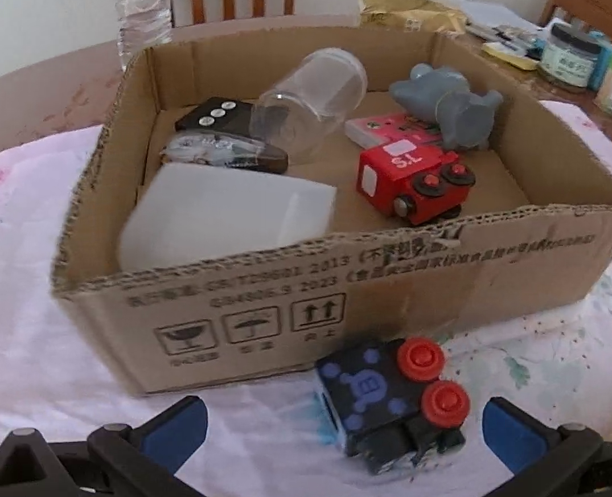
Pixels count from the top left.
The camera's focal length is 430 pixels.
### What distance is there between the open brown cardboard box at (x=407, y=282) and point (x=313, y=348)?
4.8 centimeters.

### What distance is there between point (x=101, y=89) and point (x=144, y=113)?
19.0 centimeters.

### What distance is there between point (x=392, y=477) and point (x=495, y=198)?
17.8 centimeters.

